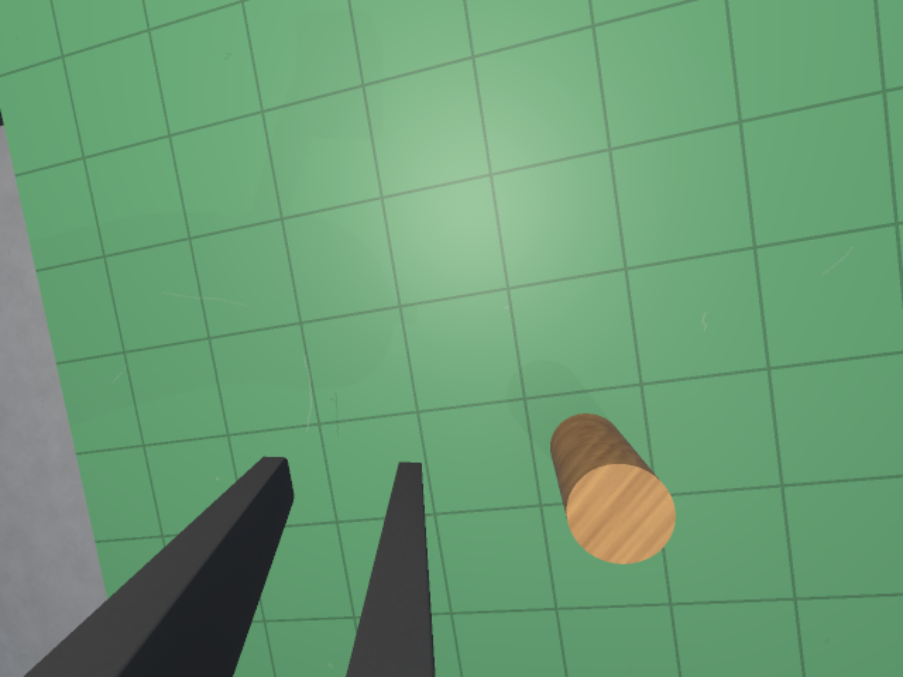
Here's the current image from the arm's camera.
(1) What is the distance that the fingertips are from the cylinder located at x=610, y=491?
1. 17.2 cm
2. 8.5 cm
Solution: 2
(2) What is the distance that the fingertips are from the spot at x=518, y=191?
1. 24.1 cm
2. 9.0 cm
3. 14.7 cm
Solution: 3
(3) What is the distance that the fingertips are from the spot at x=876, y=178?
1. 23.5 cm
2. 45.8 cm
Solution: 1
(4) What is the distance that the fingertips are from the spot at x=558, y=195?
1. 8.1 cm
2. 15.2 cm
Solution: 2
